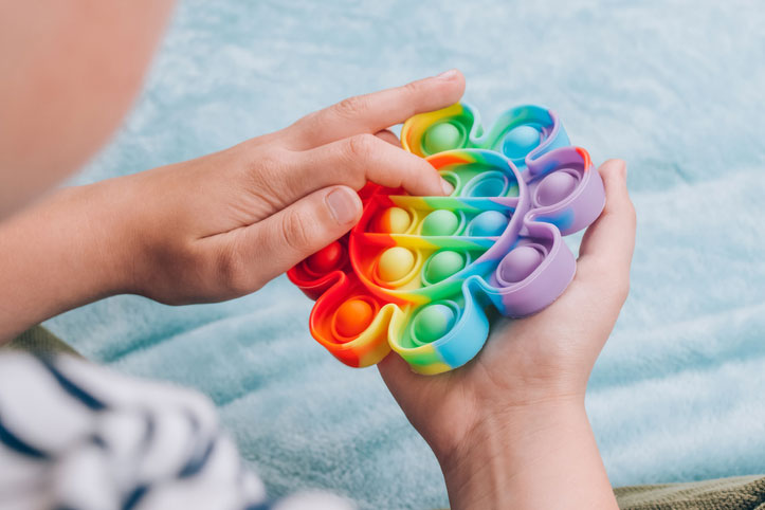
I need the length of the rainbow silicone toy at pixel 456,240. At its longest, the rainbow silicone toy at pixel 456,240 measures roughly 4.5 in.
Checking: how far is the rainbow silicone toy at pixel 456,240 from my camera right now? The rainbow silicone toy at pixel 456,240 lies at roughly 14.5 in from the camera.
